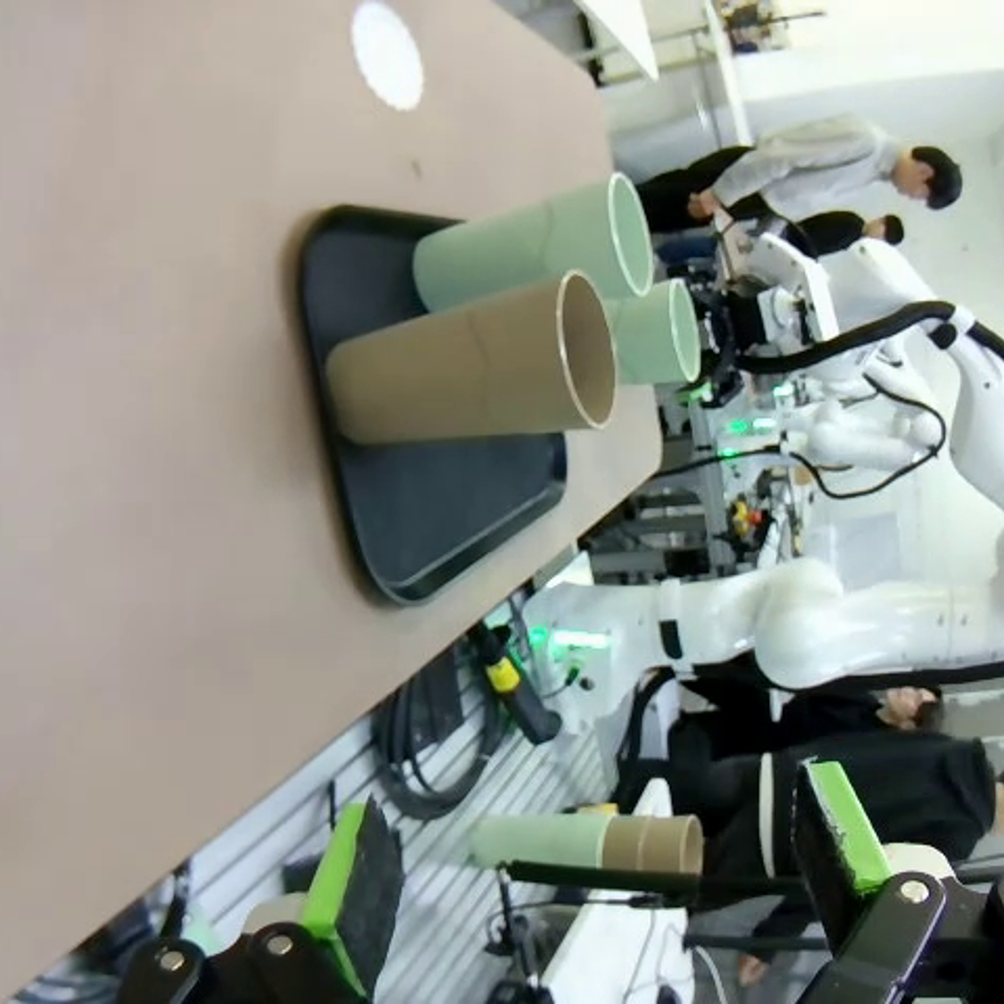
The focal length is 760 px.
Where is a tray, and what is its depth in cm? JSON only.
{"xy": [425, 507], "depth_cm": 52.8}
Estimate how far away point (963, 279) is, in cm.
434.0
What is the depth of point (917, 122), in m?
3.797
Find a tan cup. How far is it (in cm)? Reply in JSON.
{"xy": [519, 360], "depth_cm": 37.4}
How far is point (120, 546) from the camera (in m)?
0.299
